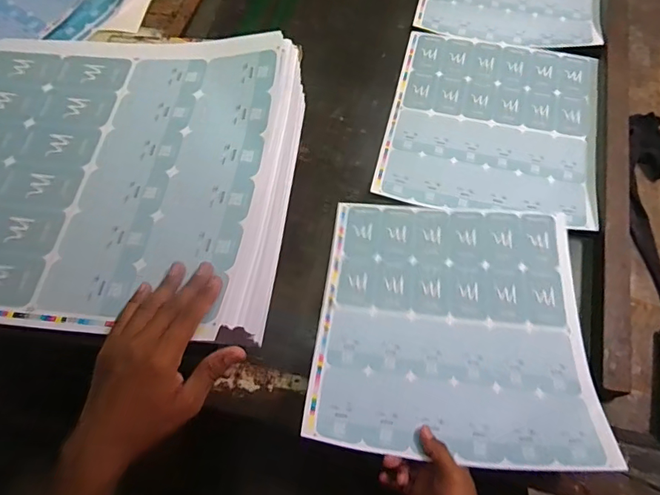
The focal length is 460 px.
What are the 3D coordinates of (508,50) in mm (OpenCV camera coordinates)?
(349, -384, 887)

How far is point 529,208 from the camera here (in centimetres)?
73.2

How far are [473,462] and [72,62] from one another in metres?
0.688

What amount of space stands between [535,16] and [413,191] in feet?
1.613

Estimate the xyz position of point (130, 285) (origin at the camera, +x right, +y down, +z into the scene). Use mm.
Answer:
(-193, 37, 460)

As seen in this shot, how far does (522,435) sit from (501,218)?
13.30 inches

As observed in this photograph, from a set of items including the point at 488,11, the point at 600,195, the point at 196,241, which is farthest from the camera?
the point at 488,11

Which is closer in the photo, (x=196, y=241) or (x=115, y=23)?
(x=196, y=241)

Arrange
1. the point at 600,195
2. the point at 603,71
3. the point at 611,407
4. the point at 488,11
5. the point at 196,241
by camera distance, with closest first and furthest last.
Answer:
the point at 196,241, the point at 611,407, the point at 600,195, the point at 603,71, the point at 488,11

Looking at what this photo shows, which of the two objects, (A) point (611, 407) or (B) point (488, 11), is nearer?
(A) point (611, 407)

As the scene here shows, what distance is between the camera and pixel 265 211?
51.6cm

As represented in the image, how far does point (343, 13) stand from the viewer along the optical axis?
0.972 metres

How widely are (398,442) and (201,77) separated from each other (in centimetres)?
49.0

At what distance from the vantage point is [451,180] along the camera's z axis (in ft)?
2.525

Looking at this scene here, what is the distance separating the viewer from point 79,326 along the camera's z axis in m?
0.453

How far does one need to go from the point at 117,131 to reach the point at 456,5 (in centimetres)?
74.3

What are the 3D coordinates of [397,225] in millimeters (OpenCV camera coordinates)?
(110, -35, 740)

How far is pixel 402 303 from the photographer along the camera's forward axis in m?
0.660

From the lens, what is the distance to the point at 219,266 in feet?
1.481

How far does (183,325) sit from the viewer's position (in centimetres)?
40.7

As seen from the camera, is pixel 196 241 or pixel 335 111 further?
pixel 335 111

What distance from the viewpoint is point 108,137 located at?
0.548m

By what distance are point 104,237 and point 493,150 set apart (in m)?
0.620
